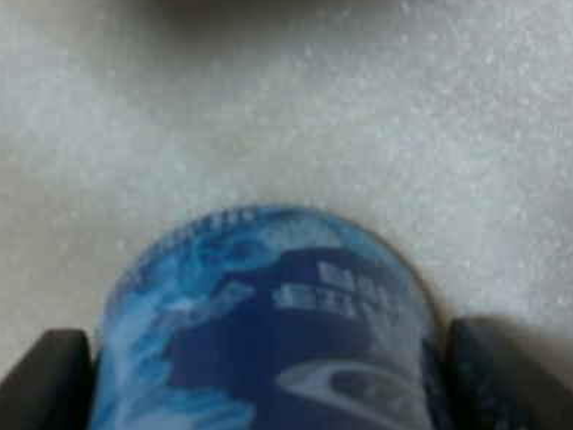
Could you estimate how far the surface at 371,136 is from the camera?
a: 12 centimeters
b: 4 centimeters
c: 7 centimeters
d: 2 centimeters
a: 12 centimeters

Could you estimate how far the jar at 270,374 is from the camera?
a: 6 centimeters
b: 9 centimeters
b: 9 centimeters

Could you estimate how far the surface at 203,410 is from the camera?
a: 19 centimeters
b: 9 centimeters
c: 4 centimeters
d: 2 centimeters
b: 9 centimeters

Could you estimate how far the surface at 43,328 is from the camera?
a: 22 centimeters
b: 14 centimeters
b: 14 centimeters

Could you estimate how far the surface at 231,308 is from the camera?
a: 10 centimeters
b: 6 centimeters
a: 10 centimeters

